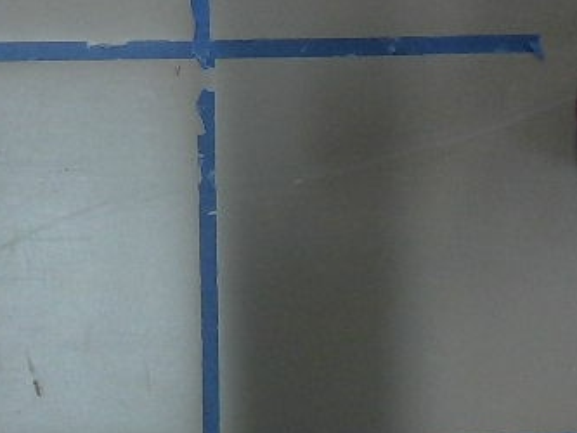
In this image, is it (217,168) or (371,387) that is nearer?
(217,168)

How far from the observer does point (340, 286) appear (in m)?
0.47

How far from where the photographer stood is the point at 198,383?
0.47 meters

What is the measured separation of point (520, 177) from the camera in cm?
46.5

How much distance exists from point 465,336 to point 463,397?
3.8 centimetres

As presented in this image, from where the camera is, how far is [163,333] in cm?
46.4

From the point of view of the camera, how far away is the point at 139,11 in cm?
42.7

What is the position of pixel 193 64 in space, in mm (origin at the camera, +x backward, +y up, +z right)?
(-435, 83, -52)

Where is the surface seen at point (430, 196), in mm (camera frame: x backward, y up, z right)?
(-462, 11, 80)

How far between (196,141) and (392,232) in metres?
0.12

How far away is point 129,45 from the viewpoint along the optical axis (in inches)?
16.93

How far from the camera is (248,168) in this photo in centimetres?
45.0

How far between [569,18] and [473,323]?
18.0cm

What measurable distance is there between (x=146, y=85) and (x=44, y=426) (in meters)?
0.21

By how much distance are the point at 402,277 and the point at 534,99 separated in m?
0.12

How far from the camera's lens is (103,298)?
1.498 feet

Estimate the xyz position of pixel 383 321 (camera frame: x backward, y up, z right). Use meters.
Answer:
(-0.475, -0.062, 0.056)

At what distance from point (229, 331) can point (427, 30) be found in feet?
0.67

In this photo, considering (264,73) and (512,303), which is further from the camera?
(512,303)

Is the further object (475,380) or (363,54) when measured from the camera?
(475,380)

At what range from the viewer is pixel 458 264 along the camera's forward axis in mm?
472
